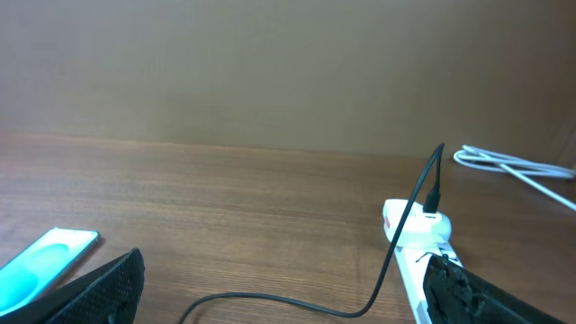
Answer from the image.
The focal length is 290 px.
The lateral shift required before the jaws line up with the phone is 10.7 inches left.
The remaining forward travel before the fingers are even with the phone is 6.2 inches.
